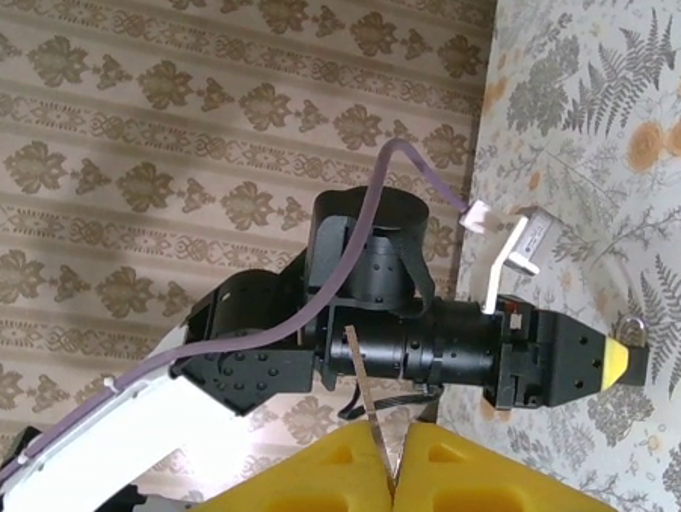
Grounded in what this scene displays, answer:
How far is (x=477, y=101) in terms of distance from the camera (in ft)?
2.916

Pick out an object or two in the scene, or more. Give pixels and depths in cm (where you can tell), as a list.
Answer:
- thin grey metal strip (364, 390)
- patterned wall (126, 50): 80.0 cm

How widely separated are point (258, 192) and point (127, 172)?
0.570 feet

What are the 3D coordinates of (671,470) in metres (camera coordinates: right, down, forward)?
(0.218, 0.141, 0.376)

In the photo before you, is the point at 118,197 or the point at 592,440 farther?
the point at 118,197

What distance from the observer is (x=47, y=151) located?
783mm

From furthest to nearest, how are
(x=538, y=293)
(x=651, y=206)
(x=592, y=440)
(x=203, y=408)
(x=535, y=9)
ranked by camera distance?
(x=535, y=9)
(x=538, y=293)
(x=592, y=440)
(x=651, y=206)
(x=203, y=408)

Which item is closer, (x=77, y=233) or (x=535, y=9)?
(x=535, y=9)

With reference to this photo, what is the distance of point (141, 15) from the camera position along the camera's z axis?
802 millimetres

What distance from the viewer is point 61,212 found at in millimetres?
787

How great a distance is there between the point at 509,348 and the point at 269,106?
0.583 m

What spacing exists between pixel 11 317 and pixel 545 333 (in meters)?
0.682

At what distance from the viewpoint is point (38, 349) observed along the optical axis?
2.572 feet

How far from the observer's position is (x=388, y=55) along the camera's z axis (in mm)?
864

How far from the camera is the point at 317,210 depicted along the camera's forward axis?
1.167 feet

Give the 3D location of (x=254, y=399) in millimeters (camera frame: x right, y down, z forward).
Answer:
(-53, 89, 375)

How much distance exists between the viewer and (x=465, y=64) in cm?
88.4

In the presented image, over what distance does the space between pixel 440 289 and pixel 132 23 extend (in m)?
0.568
